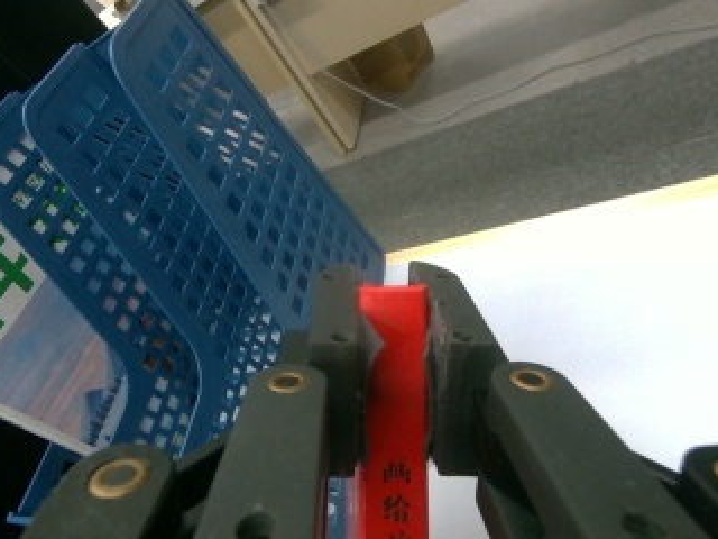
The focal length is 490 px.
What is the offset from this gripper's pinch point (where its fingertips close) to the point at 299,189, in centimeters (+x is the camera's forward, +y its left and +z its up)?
(23.2, 4.6, 6.3)

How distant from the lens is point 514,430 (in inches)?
2.50

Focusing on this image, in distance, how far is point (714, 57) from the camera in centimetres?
125.8

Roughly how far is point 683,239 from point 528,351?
0.123 m

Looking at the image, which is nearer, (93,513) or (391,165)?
(93,513)

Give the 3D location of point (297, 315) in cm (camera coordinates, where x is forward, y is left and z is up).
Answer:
(31.2, 4.0, -2.9)

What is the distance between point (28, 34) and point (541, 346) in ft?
4.690

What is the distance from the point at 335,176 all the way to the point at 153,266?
1490mm

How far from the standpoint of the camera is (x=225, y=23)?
58.82 inches

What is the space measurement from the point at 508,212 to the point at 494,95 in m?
0.515

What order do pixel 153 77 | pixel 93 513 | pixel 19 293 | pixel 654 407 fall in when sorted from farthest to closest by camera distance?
pixel 19 293
pixel 654 407
pixel 153 77
pixel 93 513

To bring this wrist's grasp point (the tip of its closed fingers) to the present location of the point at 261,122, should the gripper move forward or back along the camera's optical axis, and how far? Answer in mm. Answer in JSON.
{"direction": "forward", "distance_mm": 209}

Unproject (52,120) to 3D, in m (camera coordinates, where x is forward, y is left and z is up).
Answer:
(0.279, 0.181, 0.088)

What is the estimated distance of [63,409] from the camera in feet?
1.088

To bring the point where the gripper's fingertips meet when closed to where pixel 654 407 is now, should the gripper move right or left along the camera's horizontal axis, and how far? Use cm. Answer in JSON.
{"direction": "right", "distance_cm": 15.9}

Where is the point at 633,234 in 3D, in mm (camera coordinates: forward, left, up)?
(342, -188, 24)

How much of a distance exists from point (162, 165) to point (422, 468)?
0.322m

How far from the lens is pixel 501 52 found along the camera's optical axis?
1709 mm

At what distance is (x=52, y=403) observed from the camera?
326 millimetres

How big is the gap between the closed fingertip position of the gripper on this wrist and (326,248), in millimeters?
252

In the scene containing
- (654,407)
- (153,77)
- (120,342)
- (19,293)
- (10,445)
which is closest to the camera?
(153,77)

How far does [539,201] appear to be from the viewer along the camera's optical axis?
125.7cm

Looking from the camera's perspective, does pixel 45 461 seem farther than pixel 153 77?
Yes

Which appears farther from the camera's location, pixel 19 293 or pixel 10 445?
pixel 10 445

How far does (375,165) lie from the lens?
5.541 ft

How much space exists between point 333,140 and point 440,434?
1776mm

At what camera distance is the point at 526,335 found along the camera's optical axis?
1.108 ft
